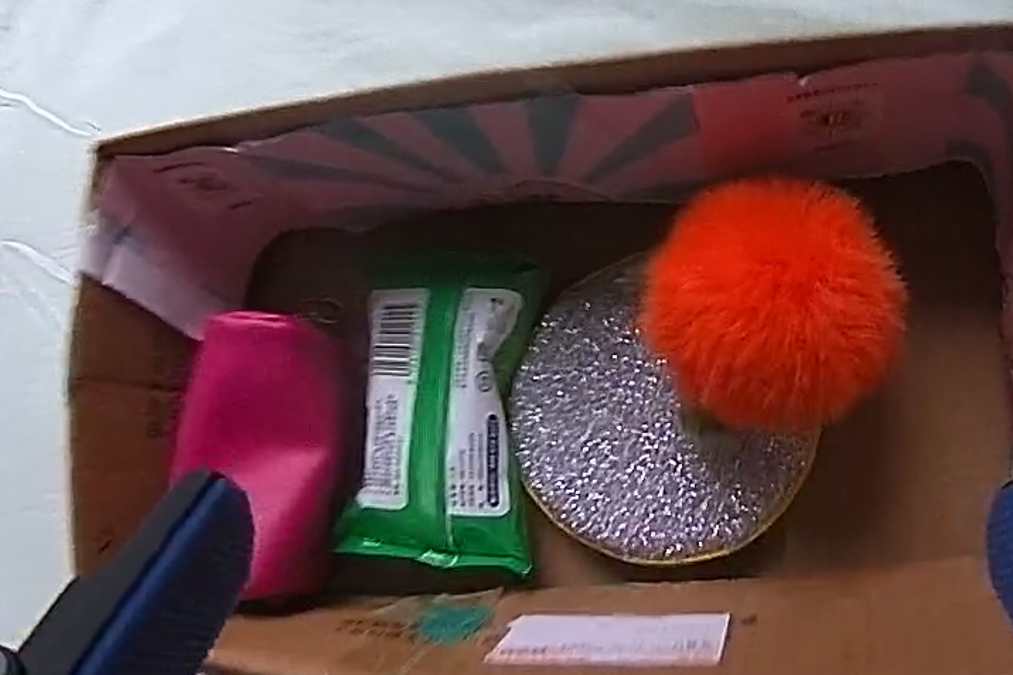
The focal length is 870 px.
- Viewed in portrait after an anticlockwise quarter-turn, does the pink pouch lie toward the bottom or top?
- bottom
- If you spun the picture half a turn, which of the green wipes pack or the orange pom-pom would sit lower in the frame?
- the orange pom-pom
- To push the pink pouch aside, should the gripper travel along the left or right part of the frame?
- left
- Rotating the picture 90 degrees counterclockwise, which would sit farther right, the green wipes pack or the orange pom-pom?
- the green wipes pack
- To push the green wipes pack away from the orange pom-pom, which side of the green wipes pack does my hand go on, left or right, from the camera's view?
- right
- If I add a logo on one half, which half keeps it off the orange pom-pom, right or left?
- left
